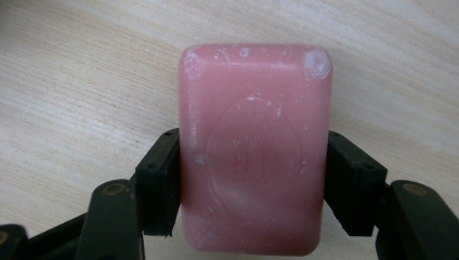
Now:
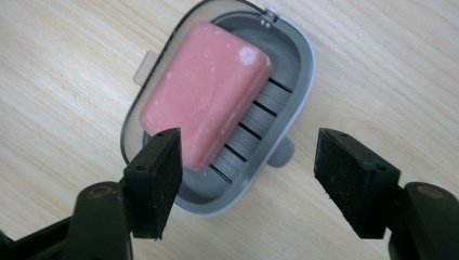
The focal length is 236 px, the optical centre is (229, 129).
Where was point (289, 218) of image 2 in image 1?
[124, 80]
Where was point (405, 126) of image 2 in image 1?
out of view
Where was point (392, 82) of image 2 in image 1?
out of view
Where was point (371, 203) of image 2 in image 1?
on the gripper
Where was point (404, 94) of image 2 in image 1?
out of view
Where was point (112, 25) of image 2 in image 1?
out of view
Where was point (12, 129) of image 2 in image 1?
out of view
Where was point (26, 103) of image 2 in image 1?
out of view
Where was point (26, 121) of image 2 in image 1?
out of view
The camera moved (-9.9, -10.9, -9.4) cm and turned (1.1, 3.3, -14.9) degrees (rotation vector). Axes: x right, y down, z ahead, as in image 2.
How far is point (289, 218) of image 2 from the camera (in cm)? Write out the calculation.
Same point in image 1: (124, 80)
Lens distortion: small
With the camera's turn undone = (124, 80) rotated by (-1.1, -3.3, 14.9) degrees = (124, 56)
Parallax in x = 124 − 289 = -165 px
Pixels from centre = 124 − 229 = -105 px
Depth = (focal length × move right − pixels from centre × move ahead) / parallax = (236 × (-9.9) − (-105) × (-9.4)) / (-165) = (-2336.4 − 987) / (-165) = -3323.4 / (-165) = 20.1 cm
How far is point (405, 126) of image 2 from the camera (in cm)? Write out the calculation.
Same point in image 1: out of view, so can't triangulate
Estimated depth ≈ 18.8 cm
